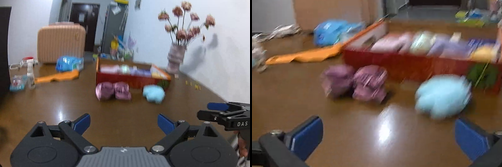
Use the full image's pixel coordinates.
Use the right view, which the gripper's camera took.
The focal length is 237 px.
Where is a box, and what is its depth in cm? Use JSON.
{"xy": [422, 62], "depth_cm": 41.6}
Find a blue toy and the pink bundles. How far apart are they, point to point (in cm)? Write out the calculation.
Blue toy: pixel (441, 95), depth ≈ 35.6 cm
Pink bundles: pixel (370, 84), depth ≈ 40.9 cm
Difference in the image plane ≈ 11.5 cm
Depth difference = 40.9 - 35.6 = 5.3 cm
Total distance = √(difference in the image plane² + depth difference²) = √(11.5² + 5.3²) = 12.7 cm
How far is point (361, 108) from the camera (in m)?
0.397
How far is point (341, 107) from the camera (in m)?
0.404
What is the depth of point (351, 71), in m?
0.431
